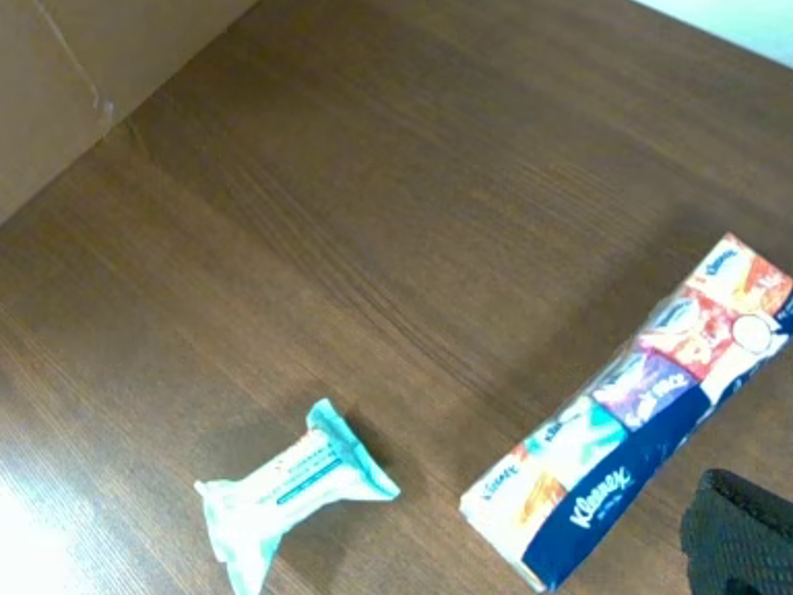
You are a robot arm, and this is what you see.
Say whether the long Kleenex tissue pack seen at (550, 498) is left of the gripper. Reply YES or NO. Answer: NO
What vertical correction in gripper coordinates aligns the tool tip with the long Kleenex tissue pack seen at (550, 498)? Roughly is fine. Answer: down 9 inches
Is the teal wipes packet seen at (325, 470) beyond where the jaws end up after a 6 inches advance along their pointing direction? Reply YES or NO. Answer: YES
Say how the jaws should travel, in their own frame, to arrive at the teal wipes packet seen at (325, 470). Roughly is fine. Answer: left 1 inch, down 9 inches, forward 10 inches
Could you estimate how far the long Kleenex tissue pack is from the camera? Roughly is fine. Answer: approximately 16 inches
